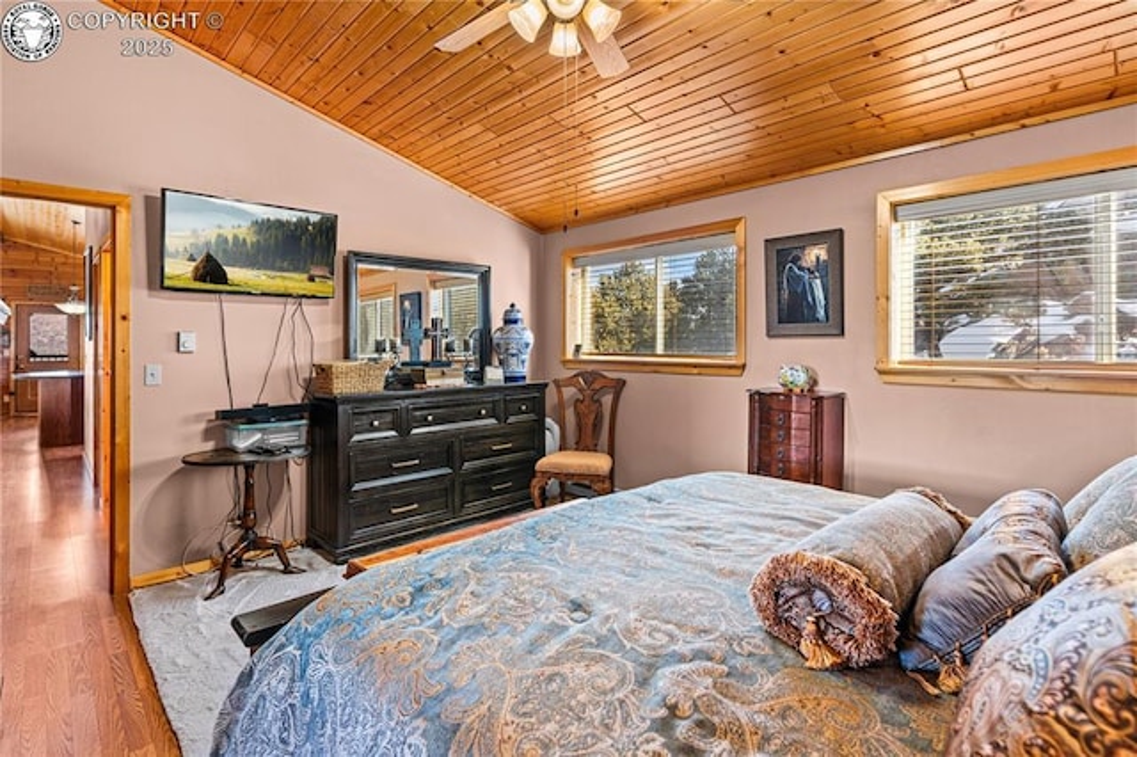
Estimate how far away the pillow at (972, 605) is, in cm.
101.0
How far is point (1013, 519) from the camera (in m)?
1.312
